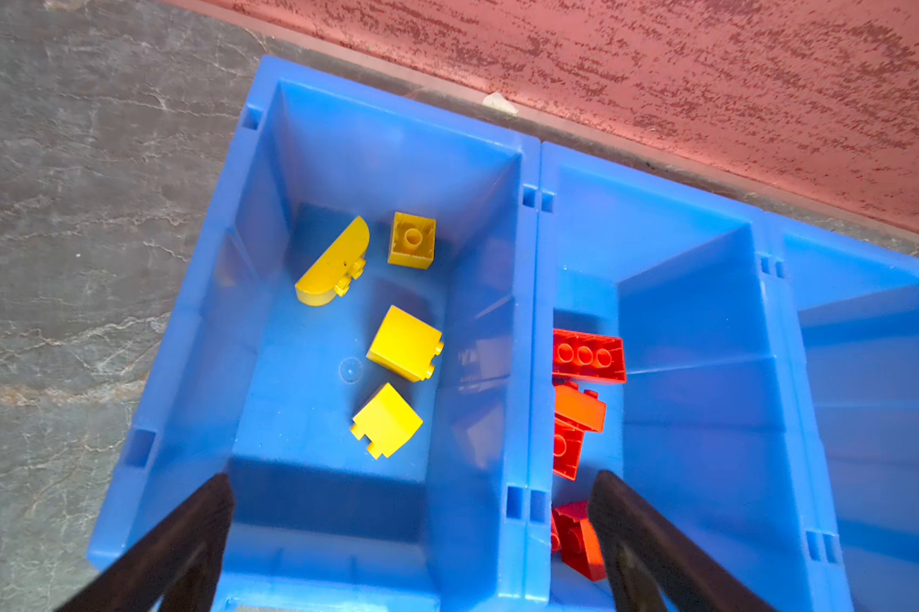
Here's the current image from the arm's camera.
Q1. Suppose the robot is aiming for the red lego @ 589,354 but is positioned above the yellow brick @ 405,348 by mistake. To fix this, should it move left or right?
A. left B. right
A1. B.

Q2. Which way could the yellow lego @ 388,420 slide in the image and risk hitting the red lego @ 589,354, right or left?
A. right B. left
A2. A.

